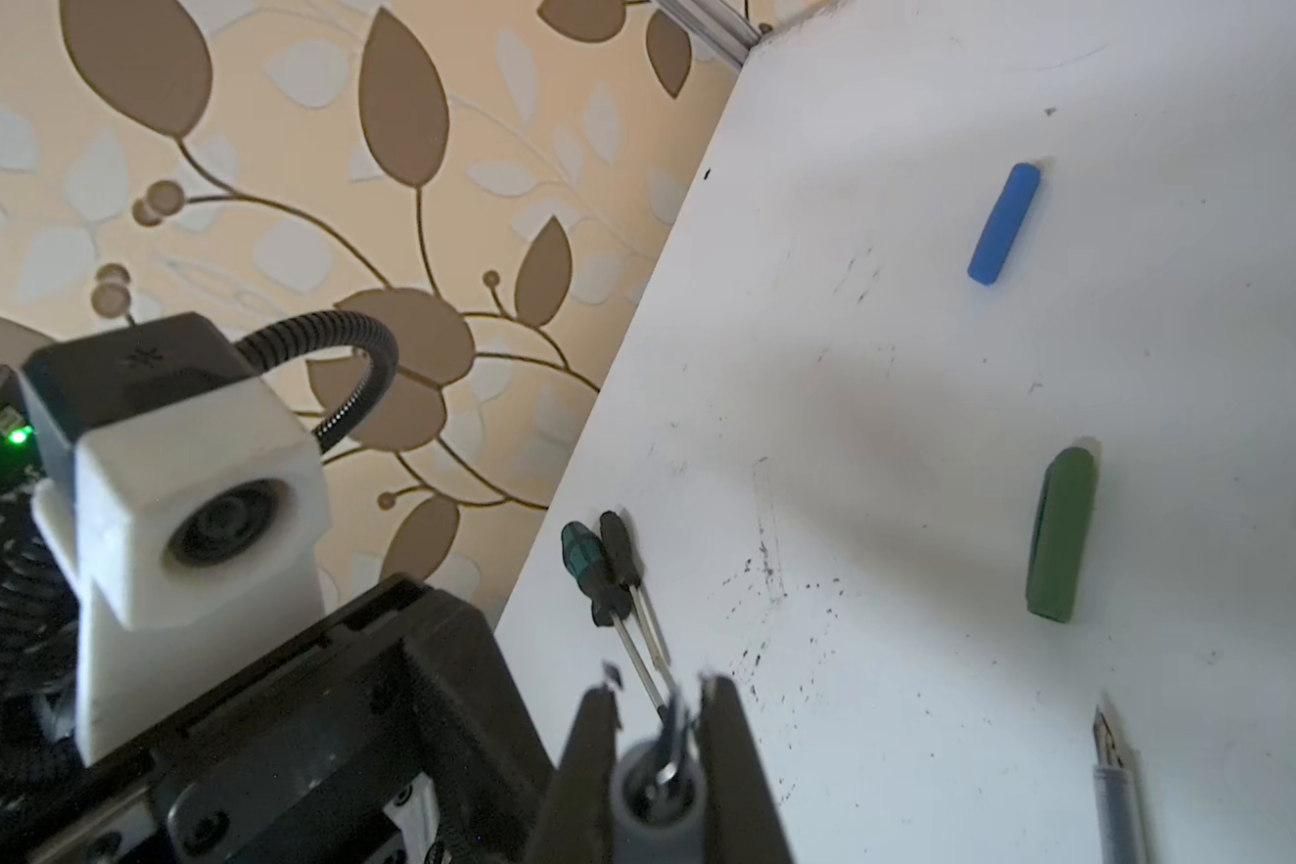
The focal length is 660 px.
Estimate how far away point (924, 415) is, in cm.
31.8
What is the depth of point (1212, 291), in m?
0.24
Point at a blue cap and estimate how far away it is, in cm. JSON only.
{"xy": [1005, 224], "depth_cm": 31.4}
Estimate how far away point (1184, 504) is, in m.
0.22
